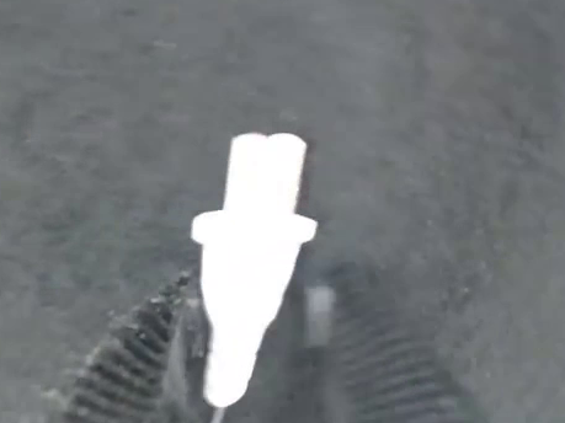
> Report the depth value at pixel 554,30. [centimetres]
11.6cm
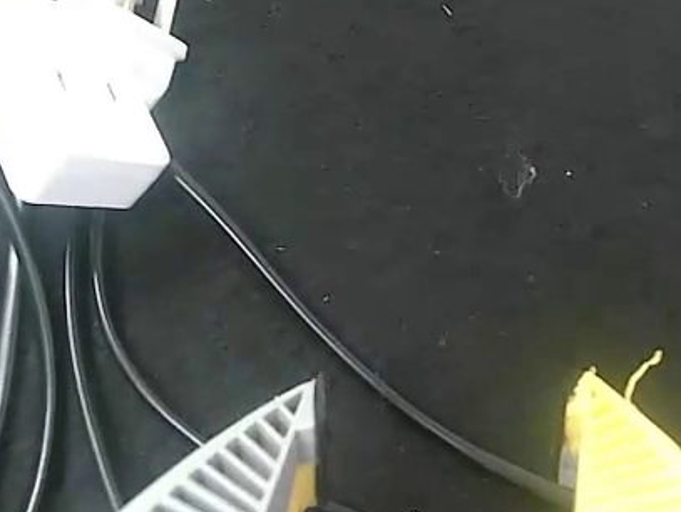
> Report the depth value at the white adapter block near 64,111. [centimetres]
17.0cm
